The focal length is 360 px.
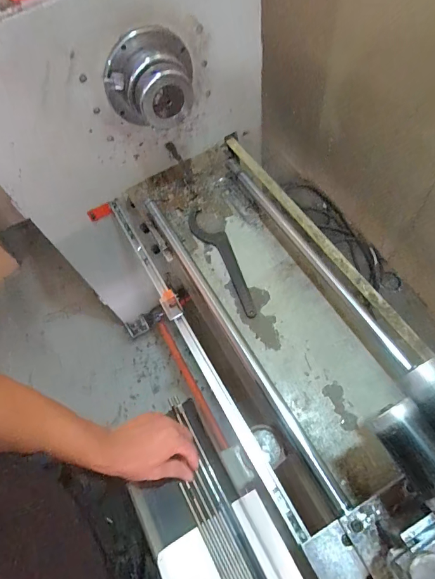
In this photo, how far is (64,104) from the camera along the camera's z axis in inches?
28.26

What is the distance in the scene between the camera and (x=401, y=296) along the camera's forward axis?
1.44m

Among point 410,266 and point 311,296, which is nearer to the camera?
point 311,296

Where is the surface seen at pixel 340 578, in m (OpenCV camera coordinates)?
(0.160, 0.375, 0.463)

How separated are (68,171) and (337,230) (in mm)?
1145

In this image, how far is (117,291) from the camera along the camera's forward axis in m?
1.27

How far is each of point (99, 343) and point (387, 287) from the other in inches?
47.00

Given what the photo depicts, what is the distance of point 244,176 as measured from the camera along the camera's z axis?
0.86 metres

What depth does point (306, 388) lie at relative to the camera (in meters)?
0.67

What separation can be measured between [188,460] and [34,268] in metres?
1.27

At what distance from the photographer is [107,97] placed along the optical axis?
694 mm

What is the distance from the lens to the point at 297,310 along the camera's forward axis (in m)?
0.74

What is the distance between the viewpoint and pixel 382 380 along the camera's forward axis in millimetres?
655

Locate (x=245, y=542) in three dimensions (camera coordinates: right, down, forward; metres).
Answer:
(0.040, 0.356, 0.502)

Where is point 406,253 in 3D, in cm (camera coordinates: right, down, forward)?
(76.0, -14.7, 143.8)

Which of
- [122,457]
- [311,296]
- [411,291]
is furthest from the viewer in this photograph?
[411,291]

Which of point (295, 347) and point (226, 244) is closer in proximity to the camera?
point (295, 347)

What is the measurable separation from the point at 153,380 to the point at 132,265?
1.527ft

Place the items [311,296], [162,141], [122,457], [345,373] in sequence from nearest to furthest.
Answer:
1. [122,457]
2. [345,373]
3. [311,296]
4. [162,141]

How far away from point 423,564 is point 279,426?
325mm

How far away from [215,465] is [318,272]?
450mm

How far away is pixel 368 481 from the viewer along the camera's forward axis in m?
0.58

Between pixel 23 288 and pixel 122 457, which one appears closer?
pixel 122 457
